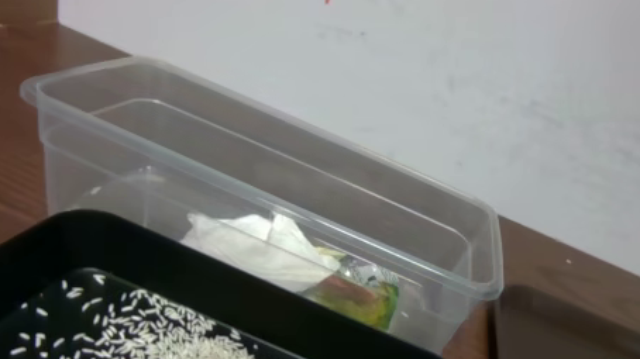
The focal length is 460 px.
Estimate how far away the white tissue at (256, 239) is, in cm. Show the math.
True size ≈ 10.0 cm
Edge pixels: (194, 212), (332, 273)
Apparent size = √((332 - 194)² + (273 - 212)²) = 151 px
Distance from the camera = focal length · true size / apparent size = 460 · 10.0 / 151 = 30.5 cm
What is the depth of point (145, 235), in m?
0.29
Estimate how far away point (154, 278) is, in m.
0.30
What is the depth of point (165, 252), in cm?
29.6
